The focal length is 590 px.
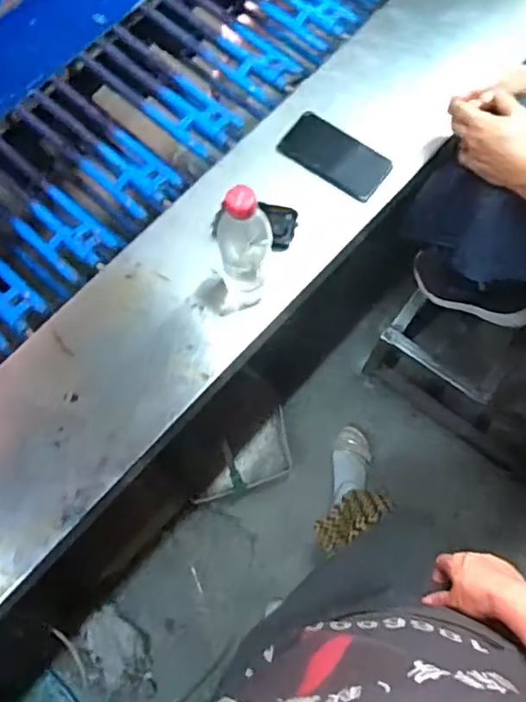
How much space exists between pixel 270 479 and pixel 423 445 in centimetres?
36.5

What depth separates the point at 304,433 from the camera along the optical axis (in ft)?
4.613

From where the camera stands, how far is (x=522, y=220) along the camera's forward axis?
799 mm

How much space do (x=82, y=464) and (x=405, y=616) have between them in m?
0.424

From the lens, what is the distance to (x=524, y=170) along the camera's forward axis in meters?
0.721

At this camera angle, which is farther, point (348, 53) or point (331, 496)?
point (331, 496)

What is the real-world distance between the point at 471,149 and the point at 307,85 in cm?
29.2

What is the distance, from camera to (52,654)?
4.183 feet

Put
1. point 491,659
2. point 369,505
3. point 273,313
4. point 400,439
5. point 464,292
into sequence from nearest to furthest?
point 491,659, point 273,313, point 369,505, point 464,292, point 400,439

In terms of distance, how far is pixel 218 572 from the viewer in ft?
4.372

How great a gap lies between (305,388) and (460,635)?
1.000 meters

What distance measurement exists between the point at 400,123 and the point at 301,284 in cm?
29.8

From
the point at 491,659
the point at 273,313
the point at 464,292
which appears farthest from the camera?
the point at 464,292

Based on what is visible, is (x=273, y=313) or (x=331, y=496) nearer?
(x=273, y=313)

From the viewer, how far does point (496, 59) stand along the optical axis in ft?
3.060

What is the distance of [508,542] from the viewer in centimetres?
138.2

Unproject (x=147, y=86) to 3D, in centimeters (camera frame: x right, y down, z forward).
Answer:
(-19.4, -44.3, 99.6)

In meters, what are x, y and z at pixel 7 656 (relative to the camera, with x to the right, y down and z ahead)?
(-0.512, 0.612, 1.150)

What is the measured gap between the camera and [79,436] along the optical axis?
0.734 metres

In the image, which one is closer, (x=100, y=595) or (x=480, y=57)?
(x=480, y=57)

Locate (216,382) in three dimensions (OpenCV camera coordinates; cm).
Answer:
(-6.2, 4.2, 77.3)

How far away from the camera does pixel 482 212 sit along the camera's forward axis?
829 mm

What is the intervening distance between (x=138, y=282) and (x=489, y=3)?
0.729 metres
